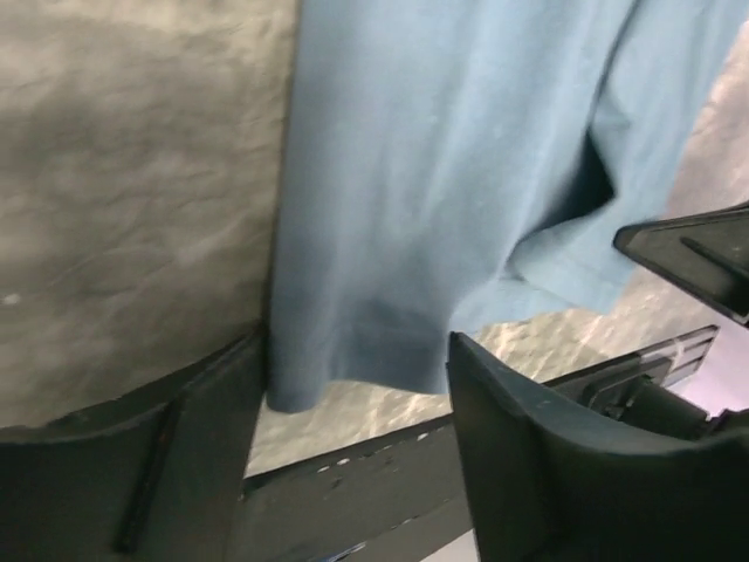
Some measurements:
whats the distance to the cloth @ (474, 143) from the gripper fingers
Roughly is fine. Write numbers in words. three inches
